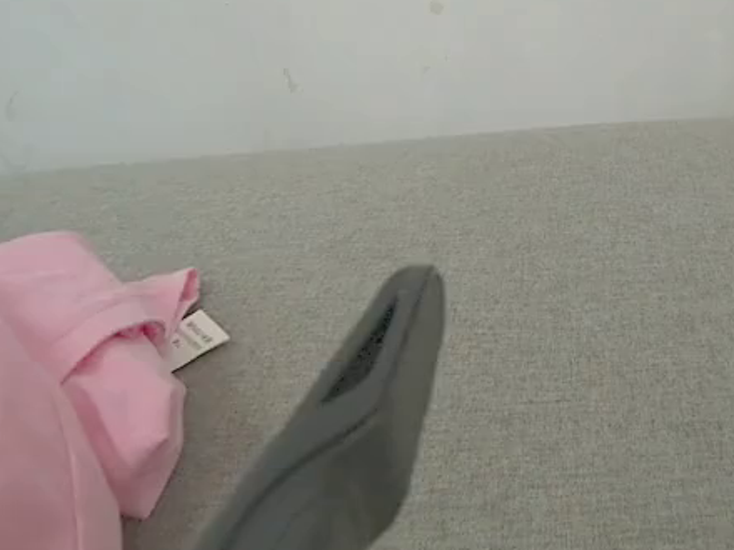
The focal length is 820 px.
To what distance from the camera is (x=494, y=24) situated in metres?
0.598

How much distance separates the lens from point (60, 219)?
0.490 meters

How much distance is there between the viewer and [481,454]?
0.902 ft

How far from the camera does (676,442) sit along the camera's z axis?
0.846 feet

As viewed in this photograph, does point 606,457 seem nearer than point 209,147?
Yes

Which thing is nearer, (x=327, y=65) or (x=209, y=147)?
(x=327, y=65)

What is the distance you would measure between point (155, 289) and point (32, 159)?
45.3 centimetres

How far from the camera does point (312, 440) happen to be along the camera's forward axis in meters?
0.085

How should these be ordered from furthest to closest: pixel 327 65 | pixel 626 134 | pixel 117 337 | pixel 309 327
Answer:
pixel 327 65 > pixel 626 134 > pixel 309 327 > pixel 117 337

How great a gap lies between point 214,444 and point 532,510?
0.112 metres

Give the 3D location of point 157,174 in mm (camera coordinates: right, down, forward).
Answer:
(-118, -61, 529)

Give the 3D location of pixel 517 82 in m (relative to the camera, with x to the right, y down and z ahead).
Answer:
(0.111, -0.148, 0.623)

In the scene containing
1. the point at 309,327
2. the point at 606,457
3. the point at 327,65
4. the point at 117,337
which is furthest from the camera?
the point at 327,65

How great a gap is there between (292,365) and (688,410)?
146 mm

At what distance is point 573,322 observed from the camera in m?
0.314

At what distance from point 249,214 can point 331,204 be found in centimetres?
4.0

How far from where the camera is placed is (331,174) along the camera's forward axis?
1.571ft

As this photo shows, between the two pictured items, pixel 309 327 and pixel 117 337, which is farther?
pixel 309 327

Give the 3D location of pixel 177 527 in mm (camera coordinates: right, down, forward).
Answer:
(-54, 75, 283)

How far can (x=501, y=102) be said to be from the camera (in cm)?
63.7

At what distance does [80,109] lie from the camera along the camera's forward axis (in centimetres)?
72.7

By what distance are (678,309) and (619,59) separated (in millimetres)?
341

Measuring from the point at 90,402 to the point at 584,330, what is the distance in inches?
6.42
